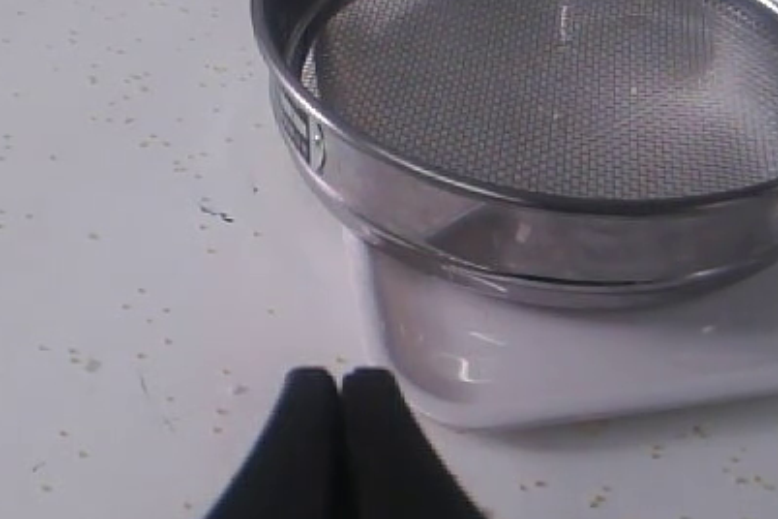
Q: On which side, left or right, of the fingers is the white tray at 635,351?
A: right
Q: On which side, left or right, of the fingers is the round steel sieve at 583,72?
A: right
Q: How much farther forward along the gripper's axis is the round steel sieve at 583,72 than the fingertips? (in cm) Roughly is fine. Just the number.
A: 24
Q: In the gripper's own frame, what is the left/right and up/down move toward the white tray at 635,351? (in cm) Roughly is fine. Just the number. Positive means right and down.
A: [9, 7]
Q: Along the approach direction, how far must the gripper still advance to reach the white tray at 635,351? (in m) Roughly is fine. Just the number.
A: 0.14
